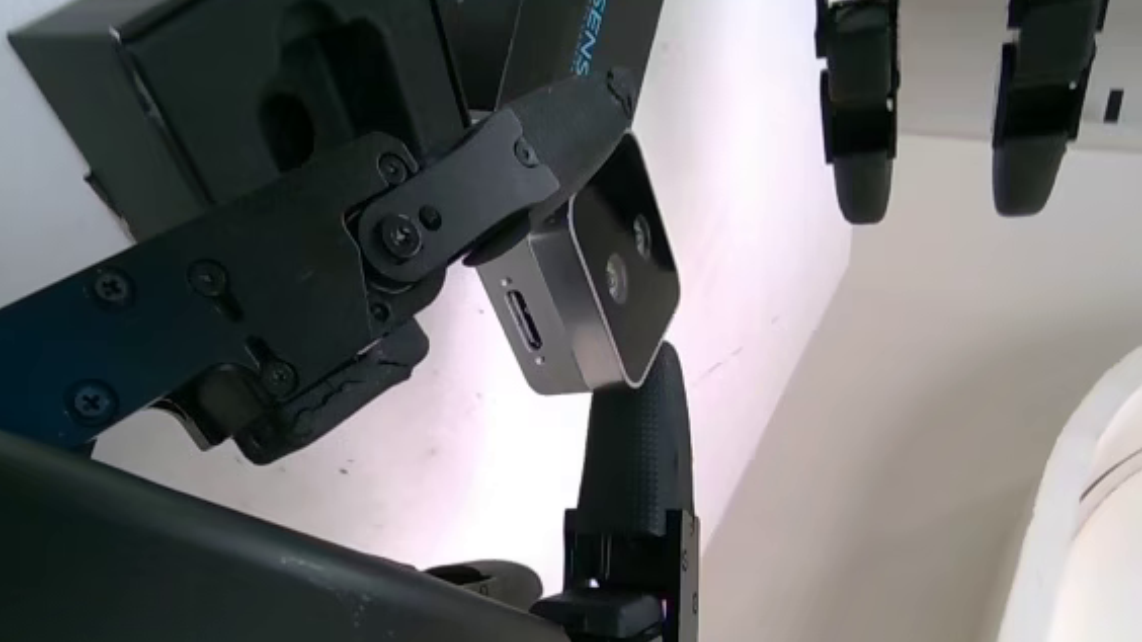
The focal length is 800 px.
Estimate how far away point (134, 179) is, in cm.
16.5
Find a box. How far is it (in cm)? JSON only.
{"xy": [227, 61], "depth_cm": 15.1}
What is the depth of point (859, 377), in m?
1.131
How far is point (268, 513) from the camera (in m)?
0.249
